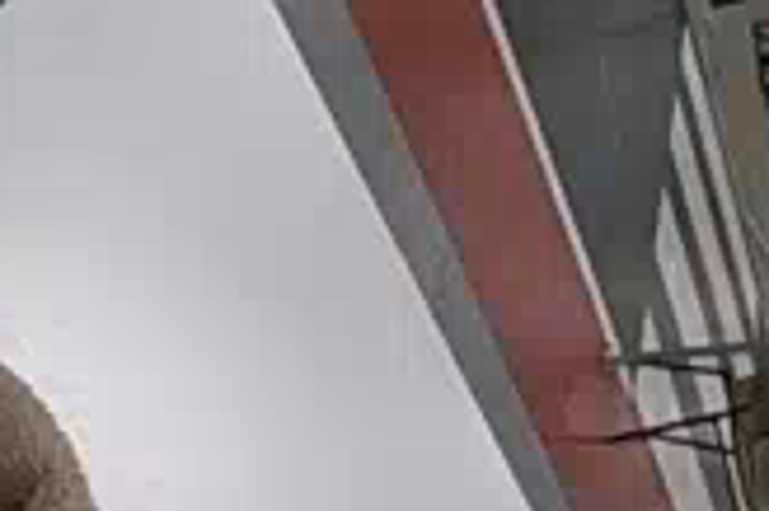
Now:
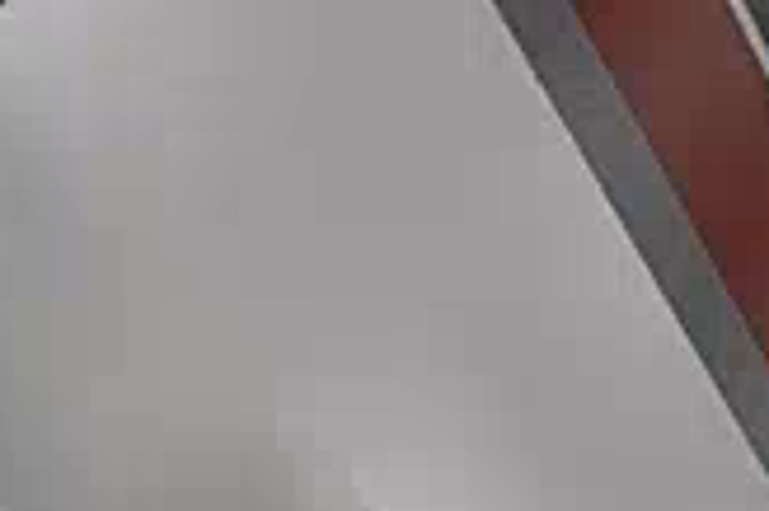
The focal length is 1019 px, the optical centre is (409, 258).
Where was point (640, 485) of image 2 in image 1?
[204, 142]
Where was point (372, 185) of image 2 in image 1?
out of view
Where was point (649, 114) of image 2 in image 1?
out of view
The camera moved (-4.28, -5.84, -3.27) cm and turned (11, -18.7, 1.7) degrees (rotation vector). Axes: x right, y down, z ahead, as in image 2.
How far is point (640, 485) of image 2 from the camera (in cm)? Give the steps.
Match in image 1: (204, 142)
Lens distortion: small
With the camera's turn undone = (204, 142) rotated by (-11, 18.7, -1.7) degrees = (541, 341)
Parallax in y = 341 − 485 = -144 px
Pixels from centre = 341 − 258 = 83 px
Depth = (focal length × move down − pixels from centre × move ahead) / parallax = (1019 × (-5.84) − 83 × (-3.27)) / (-144) = (-5950.96 − (-271.41)) / (-144) = -5679.55 / (-144) = 39.4 cm
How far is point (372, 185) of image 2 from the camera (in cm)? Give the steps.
Match in image 1: out of view, so can't triangulate
Depth ≈ 33.2 cm
